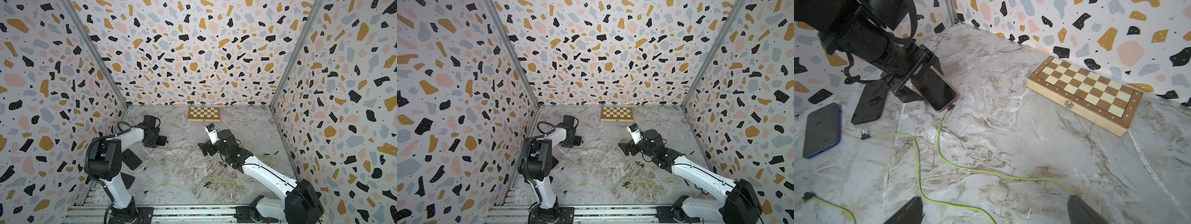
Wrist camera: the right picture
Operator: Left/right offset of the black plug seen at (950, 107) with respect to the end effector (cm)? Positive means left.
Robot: 12.2
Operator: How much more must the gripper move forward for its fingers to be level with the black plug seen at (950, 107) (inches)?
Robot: 11.7
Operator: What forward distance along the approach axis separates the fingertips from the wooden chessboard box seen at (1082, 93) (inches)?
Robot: 11.1
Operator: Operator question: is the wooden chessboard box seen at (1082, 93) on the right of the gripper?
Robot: Yes
